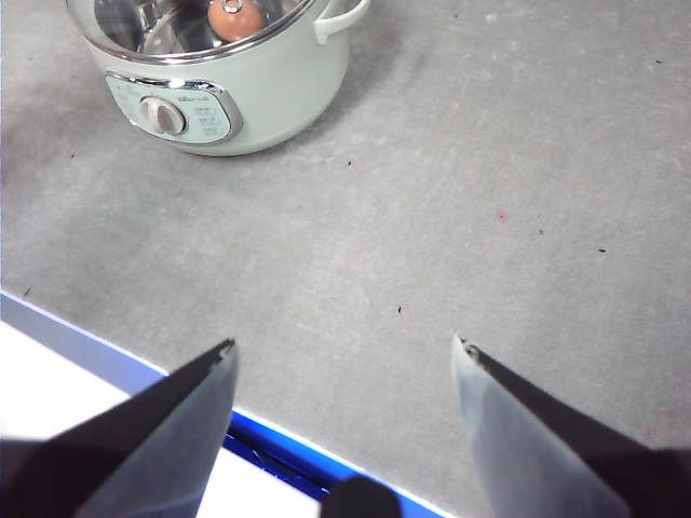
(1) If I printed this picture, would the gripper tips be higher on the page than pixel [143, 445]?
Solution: Yes.
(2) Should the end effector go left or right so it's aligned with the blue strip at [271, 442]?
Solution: Looks like left.
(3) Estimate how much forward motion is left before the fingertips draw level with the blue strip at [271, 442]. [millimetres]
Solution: Close to 190 millimeters.
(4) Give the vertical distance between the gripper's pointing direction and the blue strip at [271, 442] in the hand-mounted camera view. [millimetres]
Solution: That's 203 millimeters down, gripper frame.
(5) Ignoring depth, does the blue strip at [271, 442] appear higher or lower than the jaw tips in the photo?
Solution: The blue strip at [271, 442] is lower in the photo.
